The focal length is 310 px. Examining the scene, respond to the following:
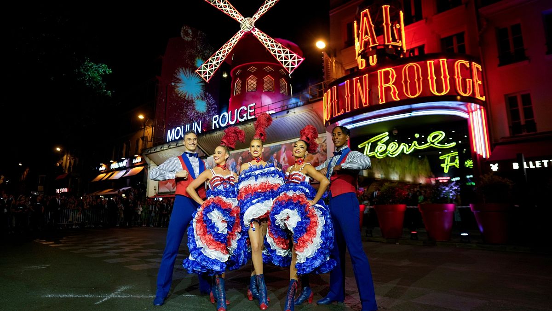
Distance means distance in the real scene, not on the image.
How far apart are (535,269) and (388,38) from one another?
10.1 meters

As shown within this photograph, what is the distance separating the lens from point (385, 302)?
3.35m

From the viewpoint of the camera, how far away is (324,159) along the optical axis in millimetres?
15117

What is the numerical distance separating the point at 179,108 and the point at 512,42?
918 inches

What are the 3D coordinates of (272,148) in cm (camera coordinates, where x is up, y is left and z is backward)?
(41, 23, -1847)

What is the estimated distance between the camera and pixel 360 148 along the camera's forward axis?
15.0 metres

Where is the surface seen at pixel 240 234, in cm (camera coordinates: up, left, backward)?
(-87, 39, -339)

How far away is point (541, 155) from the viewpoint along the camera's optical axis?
10172 millimetres

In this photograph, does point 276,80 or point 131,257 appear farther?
point 276,80

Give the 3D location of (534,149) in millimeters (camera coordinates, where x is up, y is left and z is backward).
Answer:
(203, -8761, -10430)

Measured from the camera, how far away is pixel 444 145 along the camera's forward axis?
1277 cm

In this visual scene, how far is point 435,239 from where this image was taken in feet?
27.9

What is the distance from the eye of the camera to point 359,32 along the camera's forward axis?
13305 mm

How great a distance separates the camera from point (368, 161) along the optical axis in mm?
3285

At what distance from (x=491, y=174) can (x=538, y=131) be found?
442 cm

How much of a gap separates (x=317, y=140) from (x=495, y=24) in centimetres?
849

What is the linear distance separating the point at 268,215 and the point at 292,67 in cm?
1850

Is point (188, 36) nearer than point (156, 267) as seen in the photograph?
No

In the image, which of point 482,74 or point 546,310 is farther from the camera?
point 482,74

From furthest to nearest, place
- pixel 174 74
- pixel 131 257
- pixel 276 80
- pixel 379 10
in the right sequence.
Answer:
pixel 174 74, pixel 276 80, pixel 379 10, pixel 131 257

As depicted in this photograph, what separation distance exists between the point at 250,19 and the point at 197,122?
8.51 m

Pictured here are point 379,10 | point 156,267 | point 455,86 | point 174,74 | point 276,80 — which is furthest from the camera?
point 174,74

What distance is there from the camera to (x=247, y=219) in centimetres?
323
